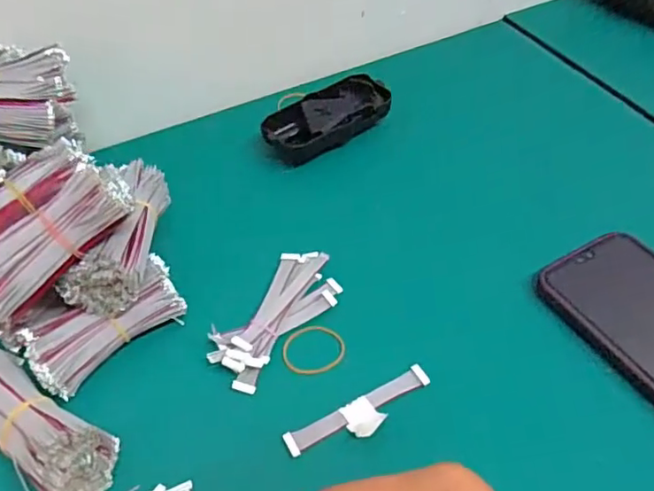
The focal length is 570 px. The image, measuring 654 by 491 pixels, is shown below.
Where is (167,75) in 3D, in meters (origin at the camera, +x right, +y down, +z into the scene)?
(-0.145, -0.154, 0.515)

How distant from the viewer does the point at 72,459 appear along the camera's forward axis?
0.927 feet

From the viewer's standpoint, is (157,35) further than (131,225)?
Yes

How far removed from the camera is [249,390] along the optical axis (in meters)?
0.339

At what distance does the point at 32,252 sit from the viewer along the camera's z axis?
30.2 cm

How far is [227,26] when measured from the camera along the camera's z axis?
532 millimetres

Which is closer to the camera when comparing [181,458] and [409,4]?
[181,458]

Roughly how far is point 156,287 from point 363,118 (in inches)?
9.18

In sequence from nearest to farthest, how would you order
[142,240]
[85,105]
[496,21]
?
[142,240]
[85,105]
[496,21]

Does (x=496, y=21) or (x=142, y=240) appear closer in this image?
(x=142, y=240)

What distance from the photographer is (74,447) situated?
0.284m

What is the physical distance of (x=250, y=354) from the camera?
13.48 inches

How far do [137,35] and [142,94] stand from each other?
5.1 centimetres

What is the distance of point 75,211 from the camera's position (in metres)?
0.308

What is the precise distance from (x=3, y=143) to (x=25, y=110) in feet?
0.081

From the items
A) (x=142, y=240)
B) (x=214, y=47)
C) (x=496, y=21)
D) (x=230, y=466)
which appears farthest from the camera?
(x=496, y=21)

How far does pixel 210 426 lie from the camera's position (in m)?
0.326

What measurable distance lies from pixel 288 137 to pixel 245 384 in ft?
0.725

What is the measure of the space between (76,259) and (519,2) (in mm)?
538

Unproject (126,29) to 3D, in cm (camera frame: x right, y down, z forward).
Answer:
(-17.6, -18.9, 49.5)

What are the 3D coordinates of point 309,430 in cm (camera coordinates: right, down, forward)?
(-1.0, 10.3, 31.9)

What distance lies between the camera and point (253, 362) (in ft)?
1.119

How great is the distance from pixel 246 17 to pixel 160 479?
0.412m
